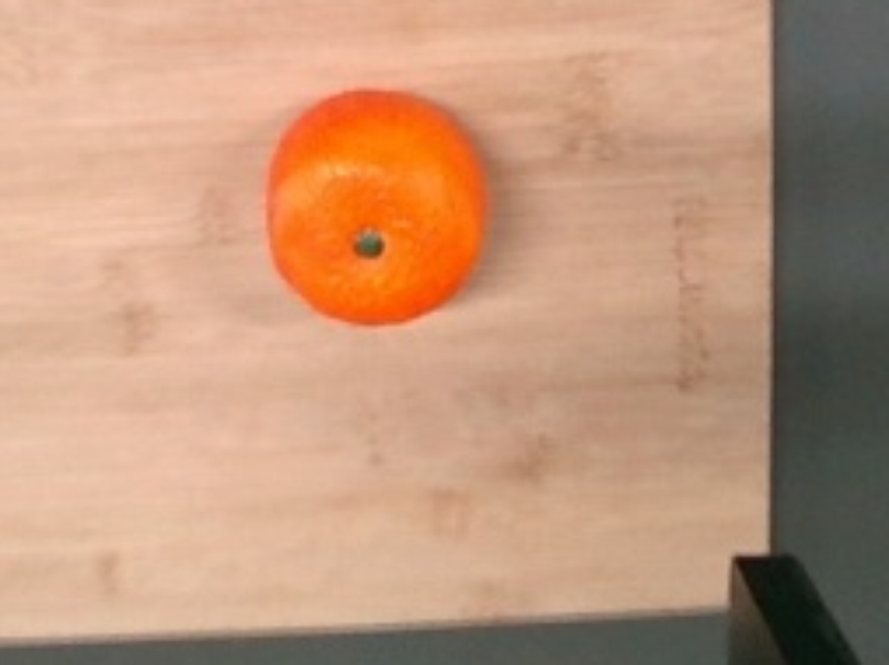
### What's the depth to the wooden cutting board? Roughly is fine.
Approximately 463mm.

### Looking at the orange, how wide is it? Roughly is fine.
Approximately 64mm.

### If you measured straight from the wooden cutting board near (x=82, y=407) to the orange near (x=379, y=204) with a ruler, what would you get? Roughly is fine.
Approximately 147mm.

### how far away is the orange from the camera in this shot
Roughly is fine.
Approximately 389mm.

